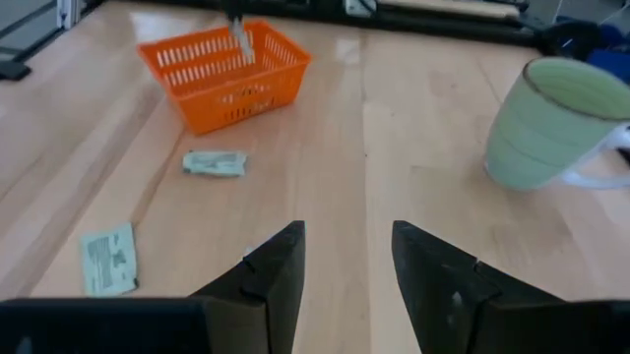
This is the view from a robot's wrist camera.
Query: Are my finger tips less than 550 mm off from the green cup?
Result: Yep.
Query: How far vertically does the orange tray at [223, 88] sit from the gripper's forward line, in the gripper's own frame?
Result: 30 mm up.
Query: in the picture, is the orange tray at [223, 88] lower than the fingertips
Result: Nope.
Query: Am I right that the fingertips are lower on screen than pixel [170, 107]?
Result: Yep.
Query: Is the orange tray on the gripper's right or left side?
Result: Left.
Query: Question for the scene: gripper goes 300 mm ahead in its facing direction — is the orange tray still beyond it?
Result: Nope.
